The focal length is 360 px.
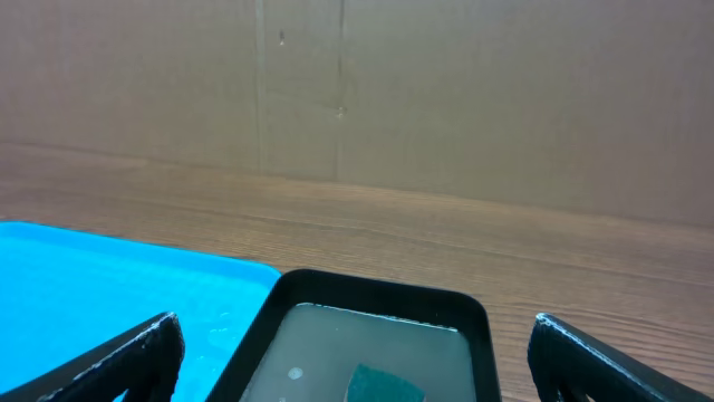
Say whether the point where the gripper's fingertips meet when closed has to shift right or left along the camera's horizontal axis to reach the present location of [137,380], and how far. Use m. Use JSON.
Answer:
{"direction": "left", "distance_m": 0.047}

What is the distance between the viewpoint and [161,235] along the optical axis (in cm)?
46.9

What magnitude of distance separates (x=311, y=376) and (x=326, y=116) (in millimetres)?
433

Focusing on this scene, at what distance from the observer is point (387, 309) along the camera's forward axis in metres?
0.346

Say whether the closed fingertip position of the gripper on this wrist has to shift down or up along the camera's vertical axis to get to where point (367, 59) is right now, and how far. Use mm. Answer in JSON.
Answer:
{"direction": "up", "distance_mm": 254}

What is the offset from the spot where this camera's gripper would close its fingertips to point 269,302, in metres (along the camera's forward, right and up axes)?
(0.218, -0.073, -0.054)

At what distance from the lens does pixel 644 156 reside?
1.767ft

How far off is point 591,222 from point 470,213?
0.605 feet

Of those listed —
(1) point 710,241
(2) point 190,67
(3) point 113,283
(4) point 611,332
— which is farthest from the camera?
(2) point 190,67

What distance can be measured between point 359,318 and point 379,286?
0.038m

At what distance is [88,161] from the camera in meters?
0.691

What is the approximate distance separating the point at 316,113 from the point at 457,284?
1.206 feet

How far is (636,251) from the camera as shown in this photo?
48.0 cm

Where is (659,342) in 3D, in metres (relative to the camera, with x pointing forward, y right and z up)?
(0.335, 0.286, -0.133)

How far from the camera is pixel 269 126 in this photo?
642 mm

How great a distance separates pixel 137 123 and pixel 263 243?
0.434m

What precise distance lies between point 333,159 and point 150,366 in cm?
57.0

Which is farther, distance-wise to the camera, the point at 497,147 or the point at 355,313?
the point at 497,147

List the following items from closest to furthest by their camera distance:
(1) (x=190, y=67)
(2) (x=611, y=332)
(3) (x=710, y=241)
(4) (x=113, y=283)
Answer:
(2) (x=611, y=332)
(4) (x=113, y=283)
(3) (x=710, y=241)
(1) (x=190, y=67)

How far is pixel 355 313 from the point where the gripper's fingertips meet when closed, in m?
0.269

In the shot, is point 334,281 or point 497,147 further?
point 497,147

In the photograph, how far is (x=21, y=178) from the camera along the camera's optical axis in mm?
610

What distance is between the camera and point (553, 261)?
0.450 meters

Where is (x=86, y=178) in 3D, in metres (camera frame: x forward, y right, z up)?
(0.621, -0.463, 0.037)

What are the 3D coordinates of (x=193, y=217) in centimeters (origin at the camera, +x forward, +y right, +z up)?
(51.5, -22.9, -2.5)

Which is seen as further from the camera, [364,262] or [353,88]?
[353,88]

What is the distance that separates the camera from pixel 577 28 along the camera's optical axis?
0.495 meters
